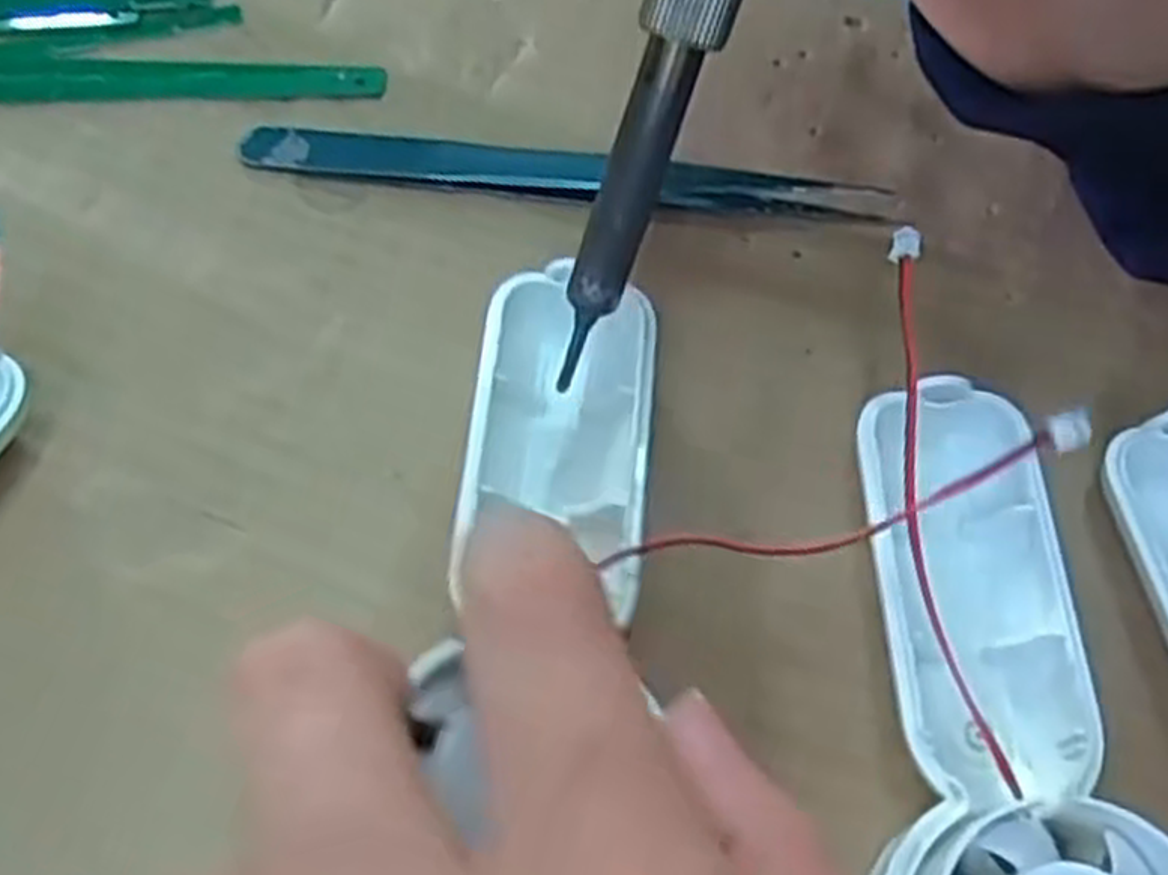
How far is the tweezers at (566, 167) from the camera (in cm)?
23.7
